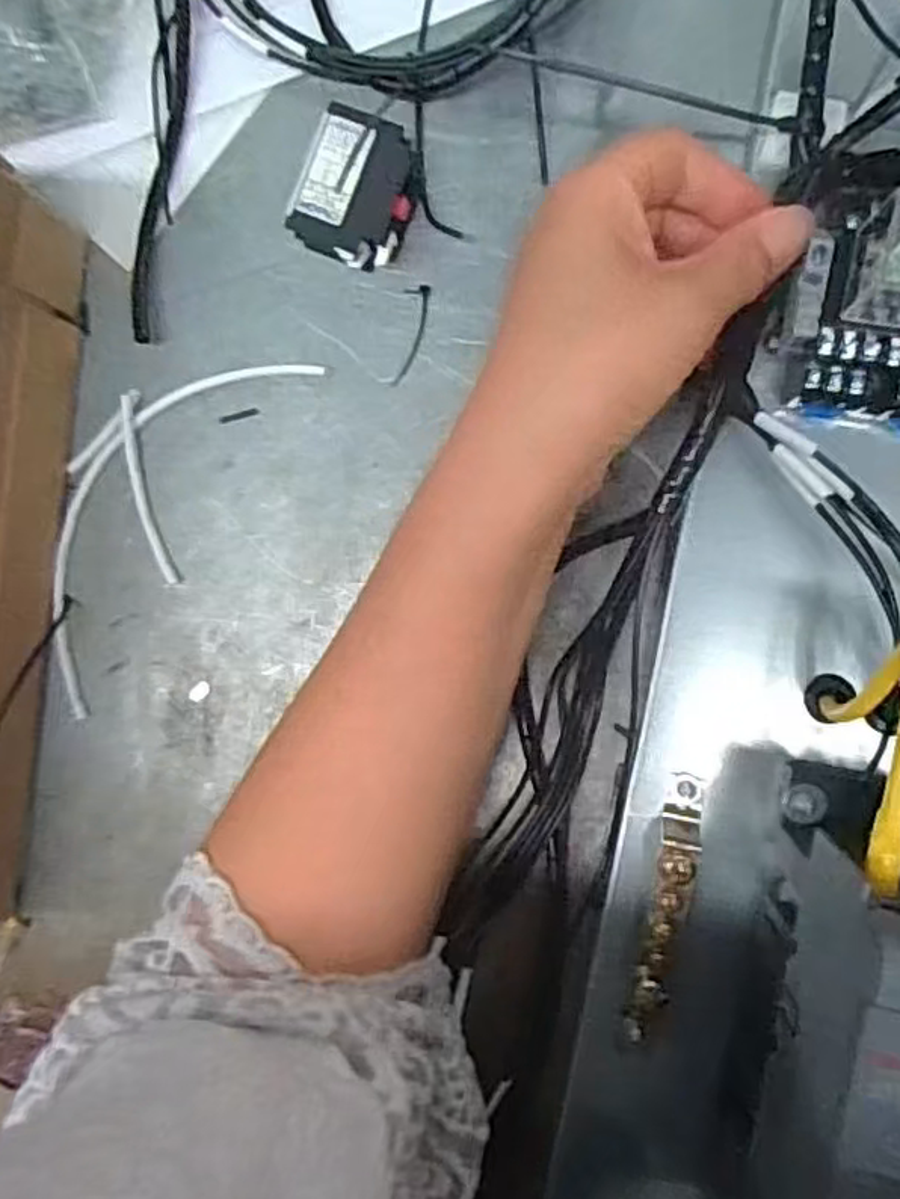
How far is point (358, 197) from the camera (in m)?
0.32
